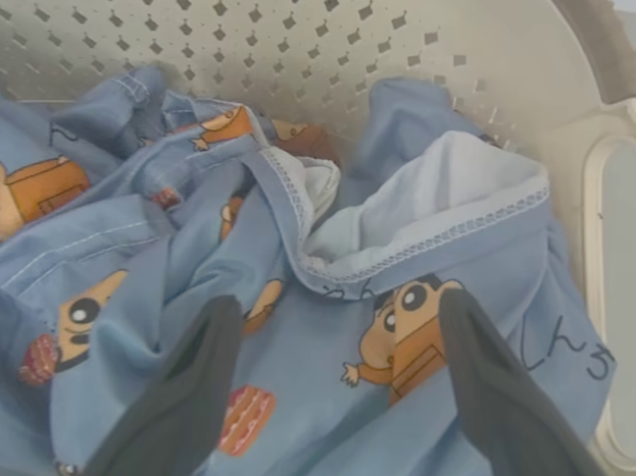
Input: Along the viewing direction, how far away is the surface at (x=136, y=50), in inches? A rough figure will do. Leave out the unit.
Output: 8
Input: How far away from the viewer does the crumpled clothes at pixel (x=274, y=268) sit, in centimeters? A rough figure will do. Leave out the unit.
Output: 17
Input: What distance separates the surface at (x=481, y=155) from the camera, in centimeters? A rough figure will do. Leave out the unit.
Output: 16
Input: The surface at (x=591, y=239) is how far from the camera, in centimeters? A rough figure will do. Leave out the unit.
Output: 15
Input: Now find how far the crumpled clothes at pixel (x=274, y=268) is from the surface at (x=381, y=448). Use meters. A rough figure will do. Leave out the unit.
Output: 0.07
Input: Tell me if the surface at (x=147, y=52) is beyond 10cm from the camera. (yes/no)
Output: Yes.
